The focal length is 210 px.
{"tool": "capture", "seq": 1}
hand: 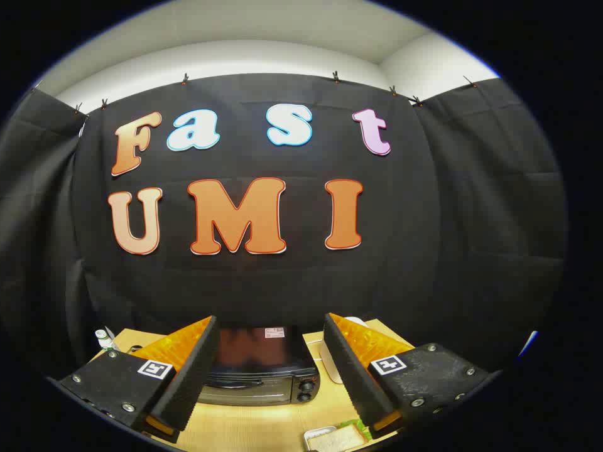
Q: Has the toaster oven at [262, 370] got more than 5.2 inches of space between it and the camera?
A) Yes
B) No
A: A
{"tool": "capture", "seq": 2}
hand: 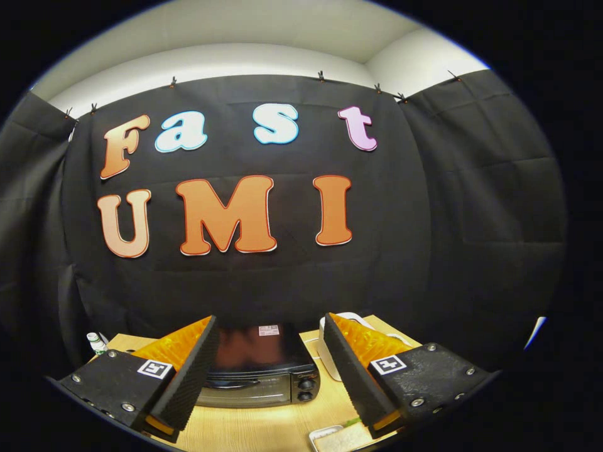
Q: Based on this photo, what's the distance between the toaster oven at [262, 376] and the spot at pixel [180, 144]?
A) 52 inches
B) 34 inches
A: B
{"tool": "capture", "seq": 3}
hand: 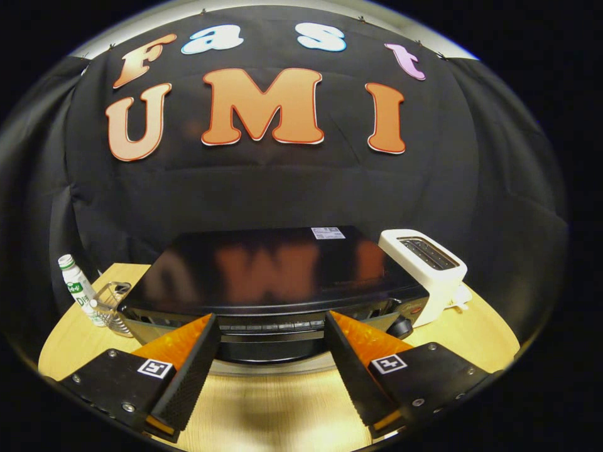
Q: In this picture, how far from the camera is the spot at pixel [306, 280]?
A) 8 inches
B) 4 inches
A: A
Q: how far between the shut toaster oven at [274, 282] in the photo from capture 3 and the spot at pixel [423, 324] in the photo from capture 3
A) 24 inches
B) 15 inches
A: B
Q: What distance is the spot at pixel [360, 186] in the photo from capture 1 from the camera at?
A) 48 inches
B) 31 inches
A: B
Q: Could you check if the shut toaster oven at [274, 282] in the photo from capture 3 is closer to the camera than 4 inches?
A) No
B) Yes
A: A
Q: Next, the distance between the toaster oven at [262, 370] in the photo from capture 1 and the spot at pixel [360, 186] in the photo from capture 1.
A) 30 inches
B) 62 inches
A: A
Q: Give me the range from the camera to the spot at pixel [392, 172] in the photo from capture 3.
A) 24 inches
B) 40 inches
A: A
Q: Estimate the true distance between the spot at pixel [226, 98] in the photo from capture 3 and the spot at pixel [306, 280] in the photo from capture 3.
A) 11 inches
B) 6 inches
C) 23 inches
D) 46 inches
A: C
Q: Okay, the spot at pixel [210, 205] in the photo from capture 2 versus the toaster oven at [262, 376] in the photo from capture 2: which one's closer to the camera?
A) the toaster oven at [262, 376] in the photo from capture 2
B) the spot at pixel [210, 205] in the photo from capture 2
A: A
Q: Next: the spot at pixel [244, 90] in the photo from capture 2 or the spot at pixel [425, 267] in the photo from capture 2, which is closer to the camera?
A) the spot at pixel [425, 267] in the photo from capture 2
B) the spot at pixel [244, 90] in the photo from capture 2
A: B
